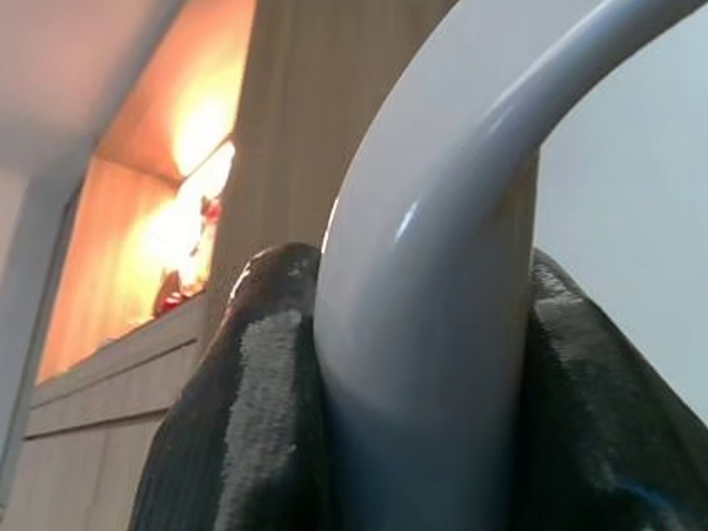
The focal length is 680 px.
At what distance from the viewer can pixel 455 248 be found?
60 mm

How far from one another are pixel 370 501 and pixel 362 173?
32 millimetres

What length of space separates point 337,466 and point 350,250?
2.1 centimetres

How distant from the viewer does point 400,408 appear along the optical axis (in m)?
0.06

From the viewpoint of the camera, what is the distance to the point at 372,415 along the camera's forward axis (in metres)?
0.06

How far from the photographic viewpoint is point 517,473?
68 millimetres

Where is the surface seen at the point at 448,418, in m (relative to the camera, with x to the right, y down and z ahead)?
(0.009, 0.014, 0.064)

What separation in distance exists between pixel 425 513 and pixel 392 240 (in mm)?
27

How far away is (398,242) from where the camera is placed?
0.06 m

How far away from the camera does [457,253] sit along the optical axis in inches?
2.36

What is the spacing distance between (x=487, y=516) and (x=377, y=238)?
0.03m

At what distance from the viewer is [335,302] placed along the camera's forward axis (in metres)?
0.07

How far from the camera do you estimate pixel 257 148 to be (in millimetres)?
967

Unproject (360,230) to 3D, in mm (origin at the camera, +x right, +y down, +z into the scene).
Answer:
(1, -4, 65)

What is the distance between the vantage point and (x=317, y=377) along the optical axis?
6.4 cm

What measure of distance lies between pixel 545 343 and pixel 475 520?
0.064 feet

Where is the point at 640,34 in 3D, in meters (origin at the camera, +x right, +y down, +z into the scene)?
(0.026, -0.021, 0.062)
